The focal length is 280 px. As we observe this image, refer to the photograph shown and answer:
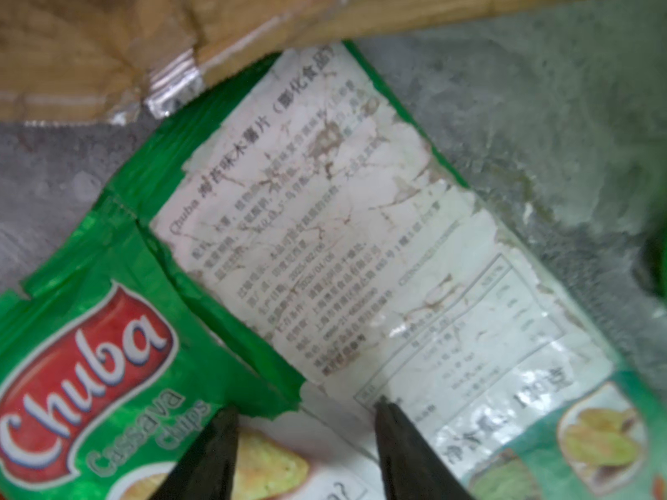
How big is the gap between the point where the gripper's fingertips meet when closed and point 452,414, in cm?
4.9

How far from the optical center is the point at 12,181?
0.264ft

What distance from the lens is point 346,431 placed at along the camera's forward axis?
0.318 ft

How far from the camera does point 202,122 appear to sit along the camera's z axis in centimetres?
7.9

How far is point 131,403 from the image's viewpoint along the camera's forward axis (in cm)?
8.7

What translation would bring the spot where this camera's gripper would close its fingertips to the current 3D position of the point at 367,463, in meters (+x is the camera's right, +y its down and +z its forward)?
(0.021, 0.019, 0.006)

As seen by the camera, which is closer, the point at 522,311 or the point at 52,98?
the point at 52,98

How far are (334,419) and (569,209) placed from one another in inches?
4.03

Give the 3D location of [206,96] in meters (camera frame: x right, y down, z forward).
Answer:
(-0.037, -0.041, 0.078)

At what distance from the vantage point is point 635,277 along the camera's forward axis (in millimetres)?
105

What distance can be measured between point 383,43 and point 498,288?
80 mm

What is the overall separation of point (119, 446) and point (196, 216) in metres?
0.080

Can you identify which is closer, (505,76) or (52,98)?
(52,98)

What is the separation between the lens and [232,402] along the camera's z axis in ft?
0.298

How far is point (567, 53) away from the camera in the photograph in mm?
94

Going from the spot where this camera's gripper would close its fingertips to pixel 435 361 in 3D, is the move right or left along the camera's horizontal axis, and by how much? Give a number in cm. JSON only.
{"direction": "right", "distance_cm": 4.2}

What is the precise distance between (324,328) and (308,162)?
49mm

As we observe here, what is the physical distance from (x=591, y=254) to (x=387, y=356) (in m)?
0.076

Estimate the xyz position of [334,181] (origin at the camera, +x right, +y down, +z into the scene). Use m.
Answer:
(0.000, -0.019, 0.085)

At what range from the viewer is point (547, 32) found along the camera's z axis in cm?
9.2

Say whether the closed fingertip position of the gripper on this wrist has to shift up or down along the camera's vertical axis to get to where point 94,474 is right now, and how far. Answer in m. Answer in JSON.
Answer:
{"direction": "down", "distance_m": 0.021}

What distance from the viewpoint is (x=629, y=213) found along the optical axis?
0.334 ft

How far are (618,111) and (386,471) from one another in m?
0.127

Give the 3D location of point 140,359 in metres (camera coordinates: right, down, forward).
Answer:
(-0.064, 0.034, 0.086)
